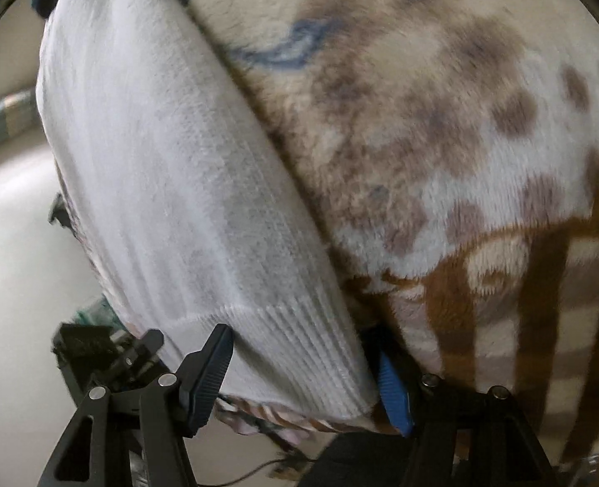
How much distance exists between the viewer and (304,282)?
0.088 meters

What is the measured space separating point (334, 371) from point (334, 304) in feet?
0.110

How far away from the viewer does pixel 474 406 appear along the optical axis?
0.059 metres

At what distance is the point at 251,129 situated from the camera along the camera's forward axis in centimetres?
8.1

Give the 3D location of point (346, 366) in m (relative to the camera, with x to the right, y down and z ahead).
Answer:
(0.020, 0.052, 0.098)

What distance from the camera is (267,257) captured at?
0.292 feet

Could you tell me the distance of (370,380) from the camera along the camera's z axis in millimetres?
103

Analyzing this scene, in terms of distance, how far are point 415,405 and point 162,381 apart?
0.092m

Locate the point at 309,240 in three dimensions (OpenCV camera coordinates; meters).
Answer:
(0.003, -0.001, 0.086)

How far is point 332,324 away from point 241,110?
3.33 inches

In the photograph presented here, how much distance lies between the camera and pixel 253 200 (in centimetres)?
8.5

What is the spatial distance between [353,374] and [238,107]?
0.381 feet

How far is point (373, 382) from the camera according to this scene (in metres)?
0.104

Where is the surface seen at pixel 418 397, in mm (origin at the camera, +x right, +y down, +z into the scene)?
(42, 53, 70)

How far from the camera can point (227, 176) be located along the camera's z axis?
0.085m

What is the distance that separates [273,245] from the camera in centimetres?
8.7
